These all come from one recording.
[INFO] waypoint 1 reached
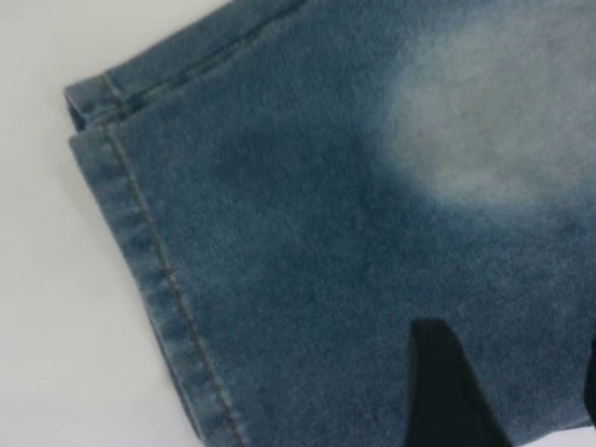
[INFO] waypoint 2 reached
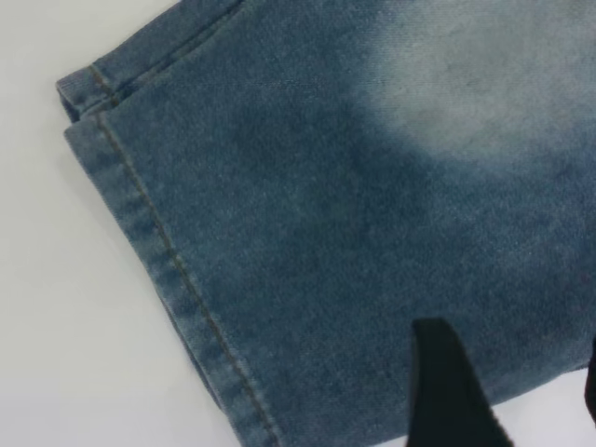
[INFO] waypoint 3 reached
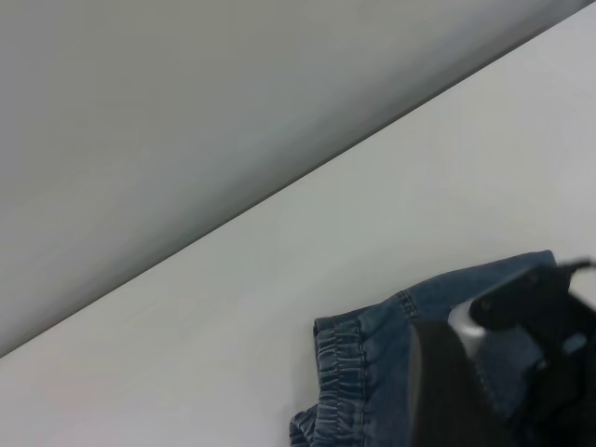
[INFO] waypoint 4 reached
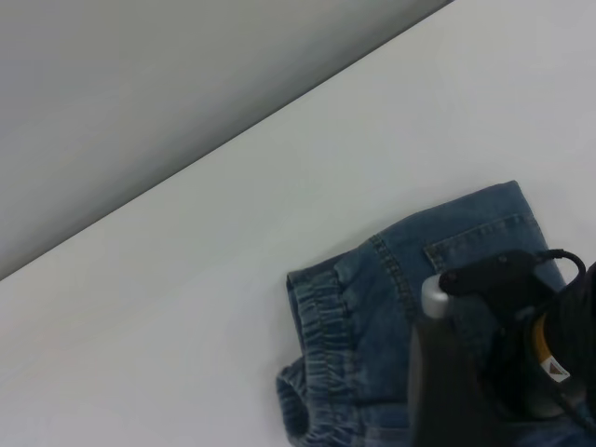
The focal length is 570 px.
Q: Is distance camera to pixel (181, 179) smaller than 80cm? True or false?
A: true
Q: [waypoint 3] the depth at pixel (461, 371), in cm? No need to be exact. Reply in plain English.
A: Maybe 10cm.
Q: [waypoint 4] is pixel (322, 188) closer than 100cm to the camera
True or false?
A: true
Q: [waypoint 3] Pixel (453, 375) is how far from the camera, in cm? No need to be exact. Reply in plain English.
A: That's 10cm.
